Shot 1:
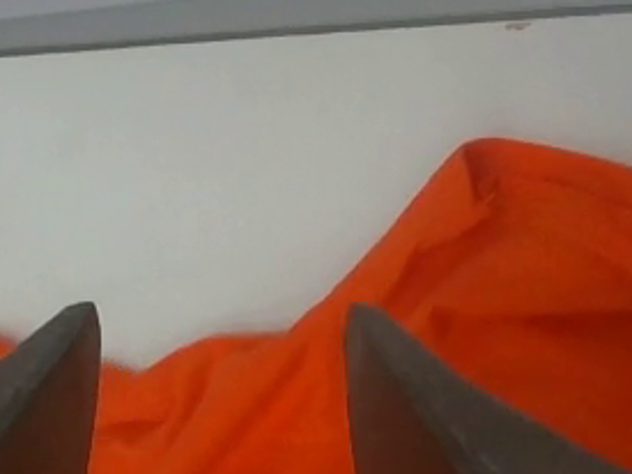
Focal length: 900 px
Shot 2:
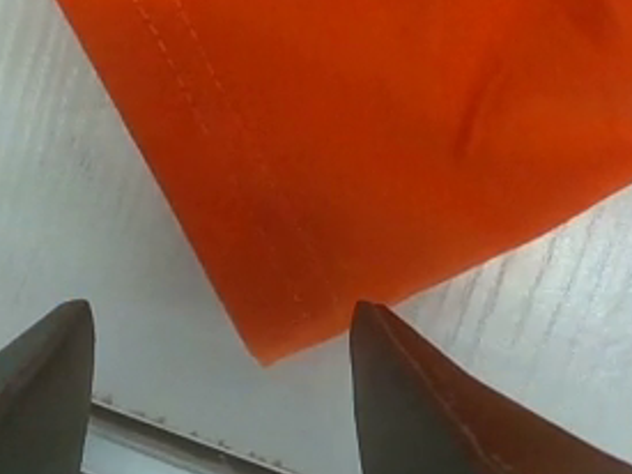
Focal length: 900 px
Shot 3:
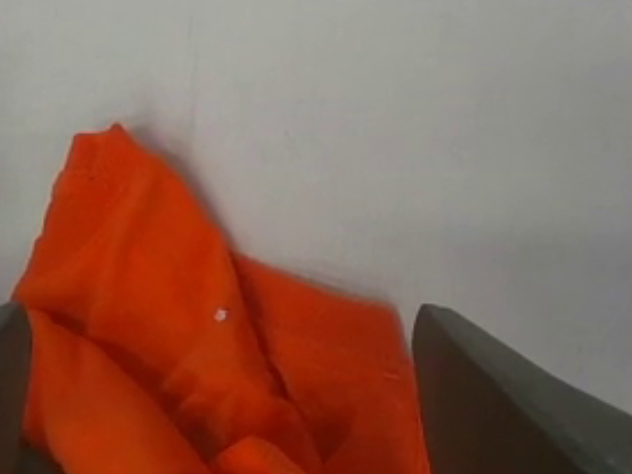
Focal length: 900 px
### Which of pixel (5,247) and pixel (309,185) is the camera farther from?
My answer is pixel (5,247).

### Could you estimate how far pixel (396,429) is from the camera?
Maybe 29.3 cm.

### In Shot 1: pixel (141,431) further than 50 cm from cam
No.

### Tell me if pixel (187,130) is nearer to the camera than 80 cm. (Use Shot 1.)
Yes.

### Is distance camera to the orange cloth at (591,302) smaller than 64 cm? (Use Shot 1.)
Yes.

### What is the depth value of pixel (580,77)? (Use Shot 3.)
27.8 cm from the camera.

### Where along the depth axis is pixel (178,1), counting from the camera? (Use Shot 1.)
It's 46.7 cm away.

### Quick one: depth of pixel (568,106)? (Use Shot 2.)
17.2 cm, roughly.

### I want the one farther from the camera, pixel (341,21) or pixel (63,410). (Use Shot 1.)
pixel (341,21)

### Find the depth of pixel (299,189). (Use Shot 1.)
The camera is 38.2 cm from pixel (299,189).

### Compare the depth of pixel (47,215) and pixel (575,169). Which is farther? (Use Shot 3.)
It's pixel (47,215).

